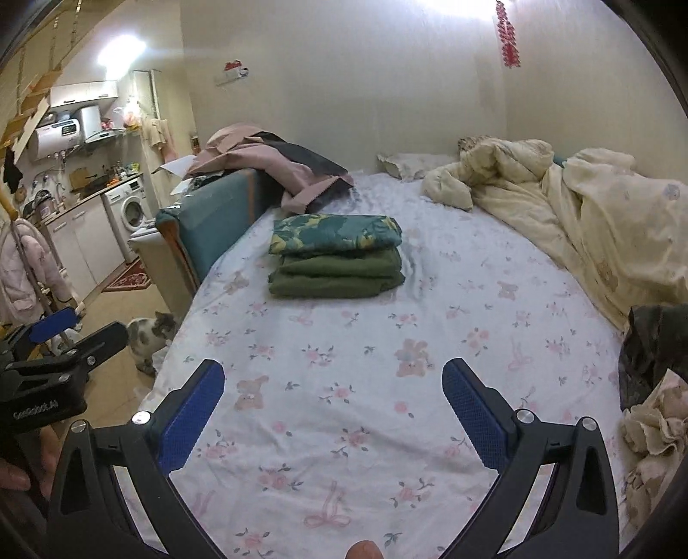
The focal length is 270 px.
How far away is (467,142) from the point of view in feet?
3.89

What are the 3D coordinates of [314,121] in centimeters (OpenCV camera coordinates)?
(-12.3, -96.0, 133.5)

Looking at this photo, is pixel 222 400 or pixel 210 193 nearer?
pixel 222 400

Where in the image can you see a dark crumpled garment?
(654, 353)

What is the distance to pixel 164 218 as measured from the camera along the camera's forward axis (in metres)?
0.46

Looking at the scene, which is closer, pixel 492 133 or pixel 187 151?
pixel 492 133

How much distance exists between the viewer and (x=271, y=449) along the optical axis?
0.27 m

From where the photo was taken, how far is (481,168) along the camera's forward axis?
81.1cm

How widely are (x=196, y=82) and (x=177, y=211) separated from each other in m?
1.41

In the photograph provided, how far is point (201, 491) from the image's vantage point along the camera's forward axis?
0.700 feet

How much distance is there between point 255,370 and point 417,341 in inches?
10.08

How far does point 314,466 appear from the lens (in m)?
0.25

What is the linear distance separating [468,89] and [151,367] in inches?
87.26

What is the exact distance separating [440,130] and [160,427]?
172.8cm

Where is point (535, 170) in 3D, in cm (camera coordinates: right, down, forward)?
(71.3, -41.0, 67.1)

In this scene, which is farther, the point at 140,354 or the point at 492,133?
the point at 492,133

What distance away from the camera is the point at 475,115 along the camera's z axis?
1219 mm

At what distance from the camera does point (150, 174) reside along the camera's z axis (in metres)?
2.04
